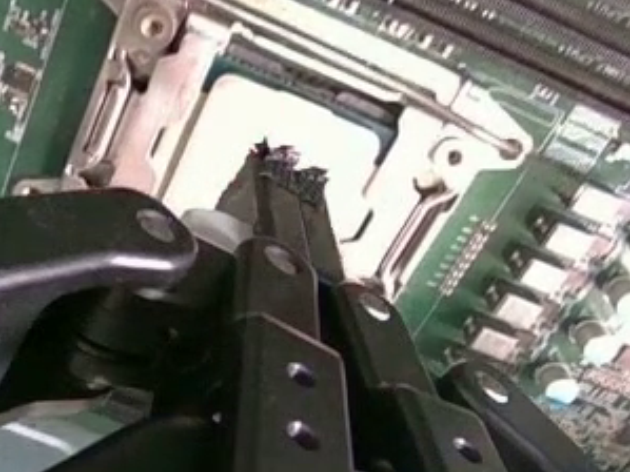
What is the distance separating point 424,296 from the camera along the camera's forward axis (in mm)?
209

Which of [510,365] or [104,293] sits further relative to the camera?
[510,365]

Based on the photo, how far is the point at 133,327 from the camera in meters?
0.111

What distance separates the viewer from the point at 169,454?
81mm

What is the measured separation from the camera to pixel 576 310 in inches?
8.41

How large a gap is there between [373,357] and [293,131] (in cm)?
7.7

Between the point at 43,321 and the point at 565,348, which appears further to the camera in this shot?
the point at 565,348

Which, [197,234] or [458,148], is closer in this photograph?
[197,234]

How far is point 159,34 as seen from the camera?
0.168 metres

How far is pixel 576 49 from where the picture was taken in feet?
0.586

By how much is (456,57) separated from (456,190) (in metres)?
0.029

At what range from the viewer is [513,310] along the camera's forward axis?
204 millimetres

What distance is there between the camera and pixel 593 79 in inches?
7.10

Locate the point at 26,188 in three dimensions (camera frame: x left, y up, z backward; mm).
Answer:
(68, 11, -191)

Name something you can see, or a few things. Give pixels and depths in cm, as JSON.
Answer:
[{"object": "chip", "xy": [308, 114], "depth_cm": 17.7}, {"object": "cover", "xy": [173, 41], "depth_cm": 17.2}]

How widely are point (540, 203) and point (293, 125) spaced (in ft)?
0.202

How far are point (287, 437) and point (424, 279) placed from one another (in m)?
0.128

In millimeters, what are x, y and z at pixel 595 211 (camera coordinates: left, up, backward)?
(-61, 5, -193)
